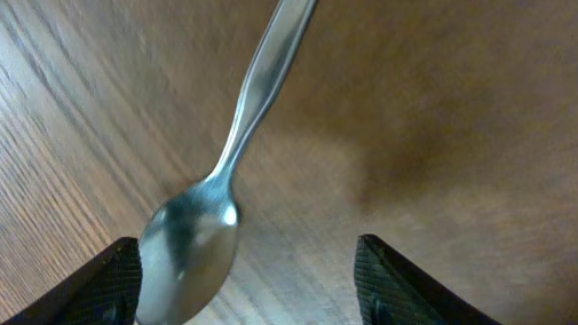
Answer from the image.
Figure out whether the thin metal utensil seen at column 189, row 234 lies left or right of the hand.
left
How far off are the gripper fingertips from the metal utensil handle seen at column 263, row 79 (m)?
roughly 0.049 m
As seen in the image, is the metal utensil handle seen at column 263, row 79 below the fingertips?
no
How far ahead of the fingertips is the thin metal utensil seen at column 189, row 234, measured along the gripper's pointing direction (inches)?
roughly 0.7 in
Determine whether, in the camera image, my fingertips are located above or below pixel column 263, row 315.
above
